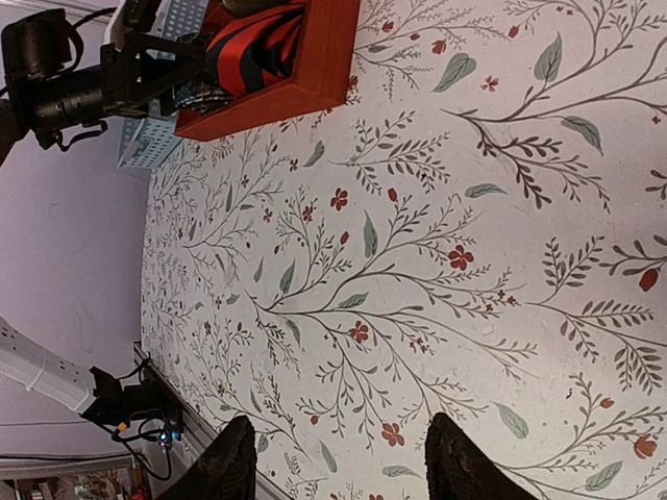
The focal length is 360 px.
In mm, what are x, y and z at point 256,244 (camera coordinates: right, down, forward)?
(-75, -3, 335)

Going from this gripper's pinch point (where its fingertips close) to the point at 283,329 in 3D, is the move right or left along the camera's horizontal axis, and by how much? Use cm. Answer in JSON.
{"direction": "left", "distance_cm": 4.5}

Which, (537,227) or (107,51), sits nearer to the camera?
(537,227)

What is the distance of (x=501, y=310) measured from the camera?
169 millimetres

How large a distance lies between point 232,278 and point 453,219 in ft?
0.825

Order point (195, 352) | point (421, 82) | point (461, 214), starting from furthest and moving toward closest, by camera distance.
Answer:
1. point (195, 352)
2. point (421, 82)
3. point (461, 214)

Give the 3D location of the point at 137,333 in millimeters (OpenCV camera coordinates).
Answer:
(-454, 197, 713)

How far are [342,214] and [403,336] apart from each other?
9.8 centimetres

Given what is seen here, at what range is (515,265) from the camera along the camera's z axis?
165 mm

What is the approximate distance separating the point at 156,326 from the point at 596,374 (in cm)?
63.2

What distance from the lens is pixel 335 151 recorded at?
0.266 meters

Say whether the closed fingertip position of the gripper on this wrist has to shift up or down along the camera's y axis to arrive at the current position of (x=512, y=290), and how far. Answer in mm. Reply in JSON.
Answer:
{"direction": "up", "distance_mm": 31}

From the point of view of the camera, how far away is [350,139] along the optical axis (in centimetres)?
25.4

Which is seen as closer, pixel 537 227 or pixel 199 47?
pixel 537 227

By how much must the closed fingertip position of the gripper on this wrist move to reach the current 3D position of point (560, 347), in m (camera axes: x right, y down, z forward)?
(0.107, -0.004, 0.050)

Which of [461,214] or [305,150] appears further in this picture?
[305,150]

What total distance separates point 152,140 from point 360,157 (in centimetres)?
41.1

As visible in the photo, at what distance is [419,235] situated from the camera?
0.683 ft

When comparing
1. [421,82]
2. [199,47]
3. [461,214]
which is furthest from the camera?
[199,47]

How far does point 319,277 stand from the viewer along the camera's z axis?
269 millimetres

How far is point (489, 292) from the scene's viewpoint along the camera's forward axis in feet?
0.571

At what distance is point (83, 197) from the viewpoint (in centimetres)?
61.7

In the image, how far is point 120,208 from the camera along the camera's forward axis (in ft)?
2.225

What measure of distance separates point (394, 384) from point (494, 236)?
0.110 metres

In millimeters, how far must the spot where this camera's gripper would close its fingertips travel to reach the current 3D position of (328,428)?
181

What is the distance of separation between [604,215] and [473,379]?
10.9 cm

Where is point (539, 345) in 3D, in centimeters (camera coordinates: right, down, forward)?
(10.1, 4.8, 15.2)
